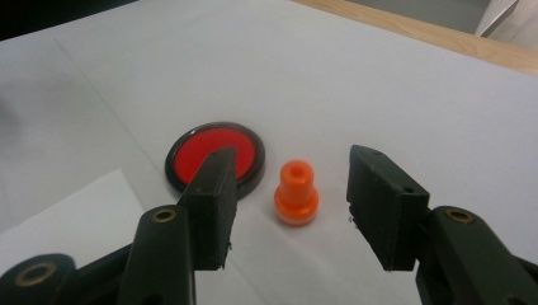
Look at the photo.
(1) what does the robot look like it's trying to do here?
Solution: pick up a small object
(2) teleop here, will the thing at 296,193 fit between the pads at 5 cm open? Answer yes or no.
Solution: Yes
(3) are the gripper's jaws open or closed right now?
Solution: open
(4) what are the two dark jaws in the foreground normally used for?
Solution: they're used for gripping and holding things.
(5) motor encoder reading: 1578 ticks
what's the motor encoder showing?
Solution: the motor encoder reads 1578 ticks.
